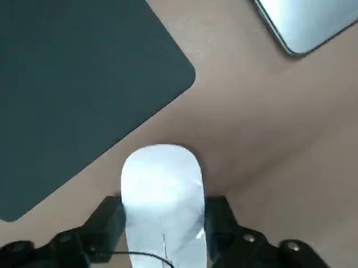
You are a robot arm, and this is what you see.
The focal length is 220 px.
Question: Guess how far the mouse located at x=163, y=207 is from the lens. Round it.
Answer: 14 centimeters

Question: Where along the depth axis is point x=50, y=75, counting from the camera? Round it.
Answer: 16 centimeters

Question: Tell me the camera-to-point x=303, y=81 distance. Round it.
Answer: 14 centimeters

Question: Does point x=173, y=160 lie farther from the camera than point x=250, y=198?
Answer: No

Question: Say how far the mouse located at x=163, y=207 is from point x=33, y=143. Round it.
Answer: 12 centimeters

